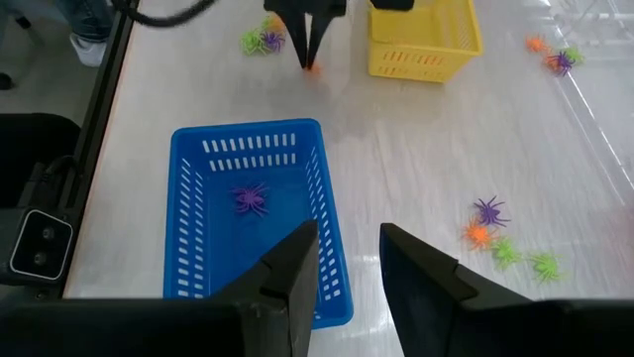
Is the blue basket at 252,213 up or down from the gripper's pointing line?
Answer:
down
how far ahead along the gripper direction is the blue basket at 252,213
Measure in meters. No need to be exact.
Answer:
approx. 0.15 m
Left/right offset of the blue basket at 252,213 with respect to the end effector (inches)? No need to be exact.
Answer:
left: 3 in
